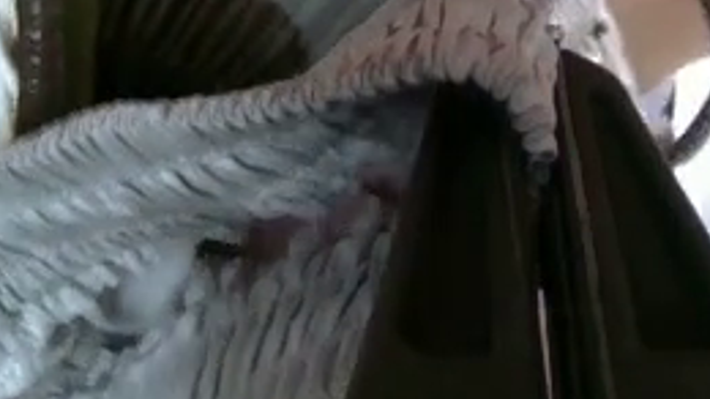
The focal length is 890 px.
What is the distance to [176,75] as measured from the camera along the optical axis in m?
0.75

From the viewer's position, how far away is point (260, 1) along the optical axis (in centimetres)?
72.3

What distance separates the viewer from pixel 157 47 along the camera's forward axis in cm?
74.4

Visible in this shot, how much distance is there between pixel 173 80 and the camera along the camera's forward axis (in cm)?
74.8
